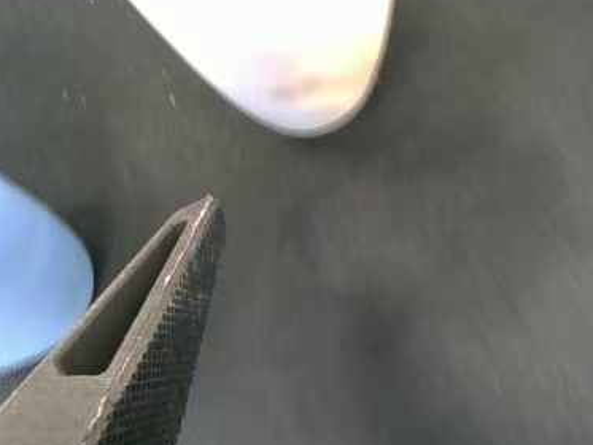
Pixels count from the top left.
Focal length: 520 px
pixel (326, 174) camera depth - 196 mm
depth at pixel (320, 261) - 188 mm
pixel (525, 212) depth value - 176 mm
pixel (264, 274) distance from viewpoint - 191 mm
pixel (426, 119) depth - 192 mm
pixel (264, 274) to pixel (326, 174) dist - 44 mm
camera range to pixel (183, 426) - 183 mm
